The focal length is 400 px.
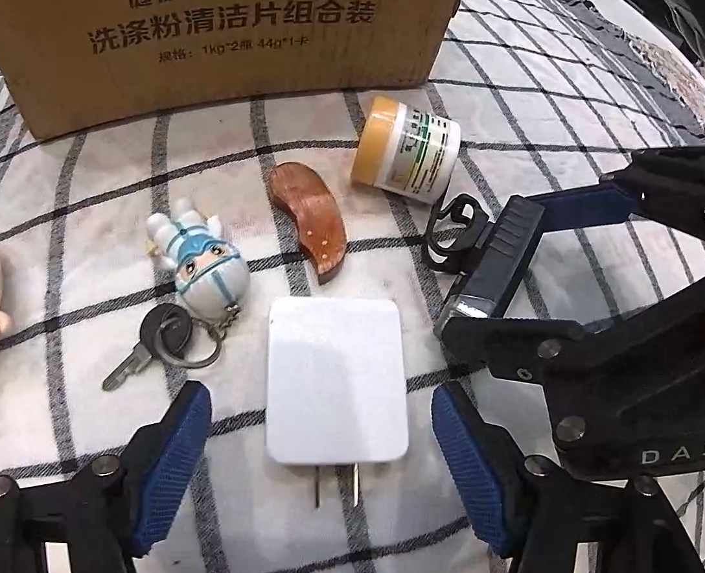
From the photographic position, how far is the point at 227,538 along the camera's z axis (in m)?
0.112

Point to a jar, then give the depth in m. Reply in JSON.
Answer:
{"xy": [407, 150], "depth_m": 0.151}

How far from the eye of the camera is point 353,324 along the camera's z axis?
129 mm

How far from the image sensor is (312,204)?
0.161 m

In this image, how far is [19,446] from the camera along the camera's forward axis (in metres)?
0.106

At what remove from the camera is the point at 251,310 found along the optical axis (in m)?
0.148

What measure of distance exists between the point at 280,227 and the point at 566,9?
0.518 metres

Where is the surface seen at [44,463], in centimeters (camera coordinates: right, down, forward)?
(-11.5, 6.8, 10.6)

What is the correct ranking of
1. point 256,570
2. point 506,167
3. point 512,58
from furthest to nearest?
point 512,58 > point 506,167 > point 256,570

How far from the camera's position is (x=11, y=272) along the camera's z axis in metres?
0.133

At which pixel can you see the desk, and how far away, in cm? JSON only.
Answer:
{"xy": [553, 59], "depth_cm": 28.8}

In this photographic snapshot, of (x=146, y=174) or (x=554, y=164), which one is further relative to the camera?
(x=554, y=164)

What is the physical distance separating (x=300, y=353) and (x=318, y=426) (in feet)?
0.077

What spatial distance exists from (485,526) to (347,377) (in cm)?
6.3

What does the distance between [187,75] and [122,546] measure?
19.2 centimetres

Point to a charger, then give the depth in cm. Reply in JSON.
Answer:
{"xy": [336, 383], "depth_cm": 12.0}

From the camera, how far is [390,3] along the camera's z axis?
154 millimetres

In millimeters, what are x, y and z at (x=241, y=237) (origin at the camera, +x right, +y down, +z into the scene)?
(-46, -20, 160)

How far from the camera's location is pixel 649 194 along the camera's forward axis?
0.399 feet

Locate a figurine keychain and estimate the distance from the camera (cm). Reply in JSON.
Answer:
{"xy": [200, 260], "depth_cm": 12.6}

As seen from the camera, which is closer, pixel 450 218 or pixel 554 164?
pixel 450 218
